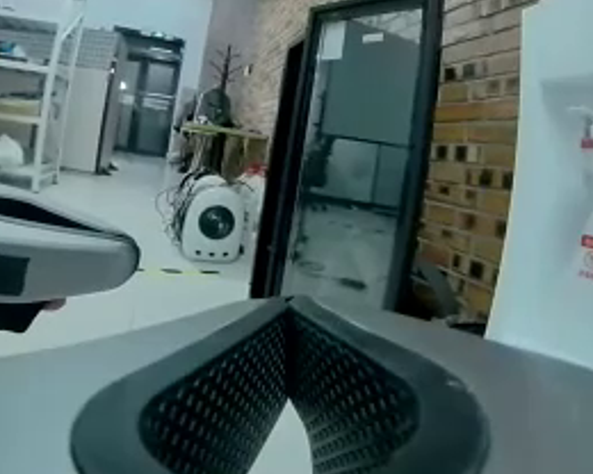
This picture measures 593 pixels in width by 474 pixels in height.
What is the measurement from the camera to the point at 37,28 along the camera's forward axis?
7.297 ft

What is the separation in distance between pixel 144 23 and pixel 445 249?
4206 millimetres

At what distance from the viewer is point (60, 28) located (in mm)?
2081

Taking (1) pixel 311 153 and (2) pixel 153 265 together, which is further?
(2) pixel 153 265

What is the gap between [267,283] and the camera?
96.6 cm

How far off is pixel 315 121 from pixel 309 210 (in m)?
0.233

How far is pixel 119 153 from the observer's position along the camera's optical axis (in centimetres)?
396.2

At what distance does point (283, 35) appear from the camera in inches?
89.37

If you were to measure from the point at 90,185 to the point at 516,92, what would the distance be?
10.983 ft

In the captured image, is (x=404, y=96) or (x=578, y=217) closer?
(x=578, y=217)

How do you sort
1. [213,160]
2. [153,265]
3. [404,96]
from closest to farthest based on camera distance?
[404,96]
[153,265]
[213,160]

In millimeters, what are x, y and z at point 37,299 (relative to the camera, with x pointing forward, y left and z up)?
(145, 120, -36)

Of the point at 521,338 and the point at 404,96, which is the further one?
the point at 404,96

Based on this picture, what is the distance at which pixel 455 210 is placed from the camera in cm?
93.6

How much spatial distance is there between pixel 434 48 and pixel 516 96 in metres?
0.282

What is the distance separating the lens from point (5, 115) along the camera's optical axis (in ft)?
7.164

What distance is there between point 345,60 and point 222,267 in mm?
1252

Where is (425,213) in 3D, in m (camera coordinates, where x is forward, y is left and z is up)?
(1.043, -0.398, 0.062)

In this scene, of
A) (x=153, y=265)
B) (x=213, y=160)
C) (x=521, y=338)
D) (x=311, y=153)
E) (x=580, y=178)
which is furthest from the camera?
(x=213, y=160)

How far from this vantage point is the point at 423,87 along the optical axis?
2.083ft

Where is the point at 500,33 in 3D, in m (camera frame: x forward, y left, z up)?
(0.719, -0.553, 0.503)

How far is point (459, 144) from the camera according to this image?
0.898 meters

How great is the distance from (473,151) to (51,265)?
37.69 inches
